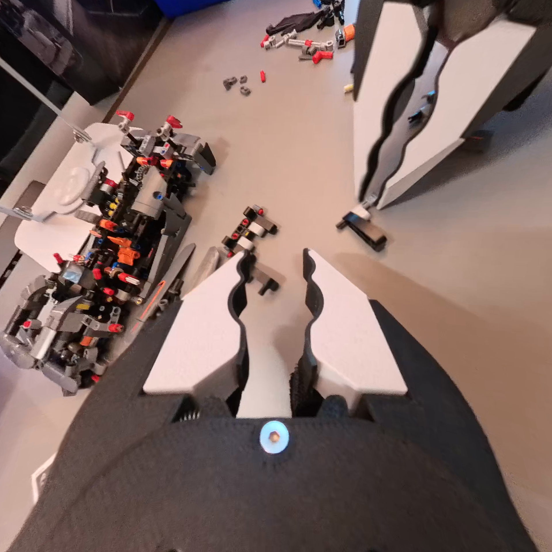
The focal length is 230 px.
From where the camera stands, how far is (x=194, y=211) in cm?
25.0

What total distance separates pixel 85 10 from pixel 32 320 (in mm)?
434

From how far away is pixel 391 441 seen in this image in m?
0.048

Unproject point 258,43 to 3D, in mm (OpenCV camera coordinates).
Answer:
(-23, -300, 301)

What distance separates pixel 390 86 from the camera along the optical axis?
12.8 centimetres

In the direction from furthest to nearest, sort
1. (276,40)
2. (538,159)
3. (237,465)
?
(276,40) → (538,159) → (237,465)

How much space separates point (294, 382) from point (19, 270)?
41.6 cm

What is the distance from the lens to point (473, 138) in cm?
17.1

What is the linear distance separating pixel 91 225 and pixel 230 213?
0.658ft

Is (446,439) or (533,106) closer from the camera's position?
(446,439)

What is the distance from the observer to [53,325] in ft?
0.615

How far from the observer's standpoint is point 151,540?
3.7 cm

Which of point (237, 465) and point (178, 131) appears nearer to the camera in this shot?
point (237, 465)

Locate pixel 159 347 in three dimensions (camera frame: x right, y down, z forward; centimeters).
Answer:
(-3.7, 2.3, 7.3)

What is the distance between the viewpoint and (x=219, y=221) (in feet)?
0.768

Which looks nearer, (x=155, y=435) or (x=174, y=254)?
(x=155, y=435)

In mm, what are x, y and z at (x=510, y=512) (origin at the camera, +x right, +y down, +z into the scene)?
(43, 44, 43)

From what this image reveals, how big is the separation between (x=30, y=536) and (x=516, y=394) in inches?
7.69

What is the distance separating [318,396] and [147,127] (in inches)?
15.65

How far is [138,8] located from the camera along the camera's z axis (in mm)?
382

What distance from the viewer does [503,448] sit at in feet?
0.402

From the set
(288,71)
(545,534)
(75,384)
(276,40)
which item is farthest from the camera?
(276,40)

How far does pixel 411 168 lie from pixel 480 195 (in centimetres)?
6.3
